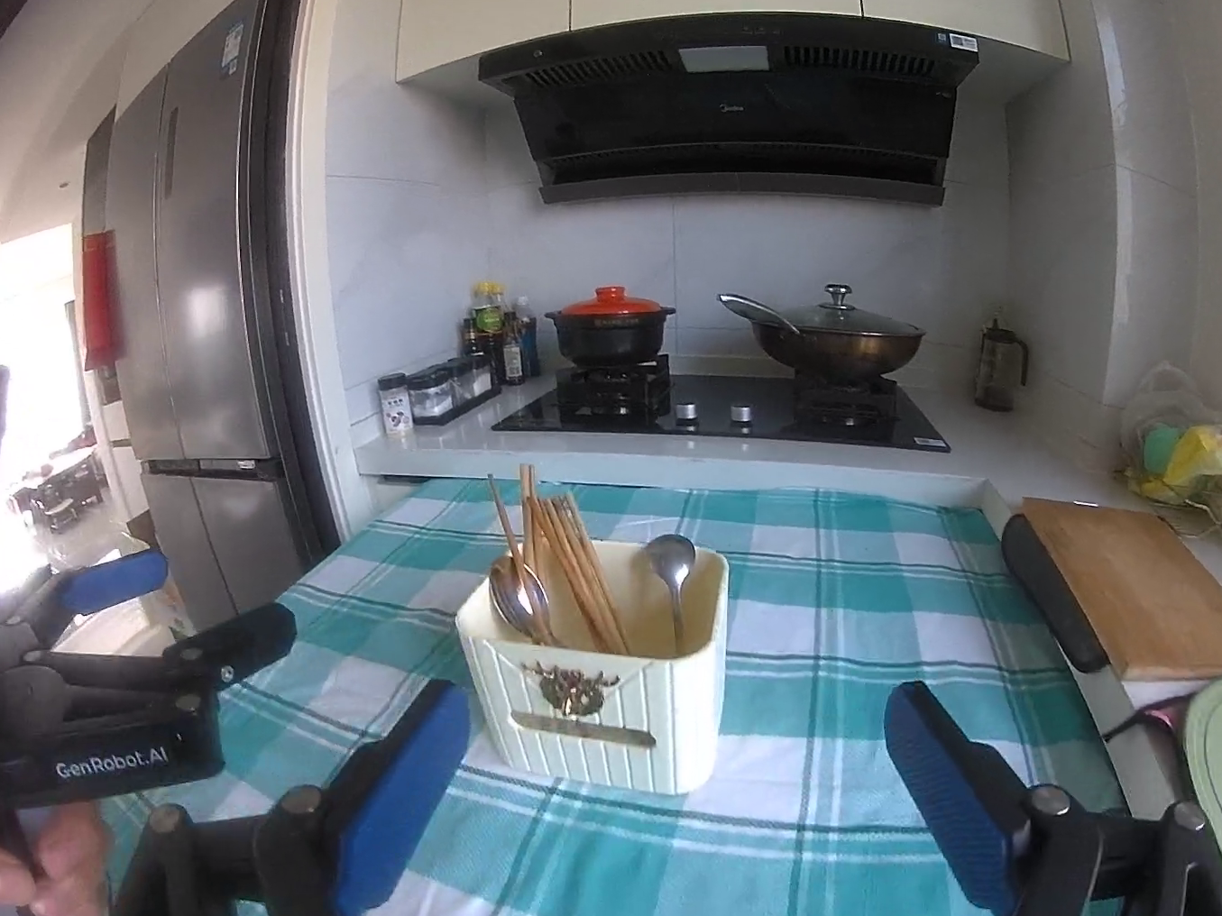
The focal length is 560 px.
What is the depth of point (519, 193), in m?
1.150
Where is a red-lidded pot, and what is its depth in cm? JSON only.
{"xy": [605, 330], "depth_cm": 93.9}
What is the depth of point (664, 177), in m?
1.003
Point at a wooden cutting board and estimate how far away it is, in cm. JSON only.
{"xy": [1146, 623], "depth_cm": 34.0}
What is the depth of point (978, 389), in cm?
105.6
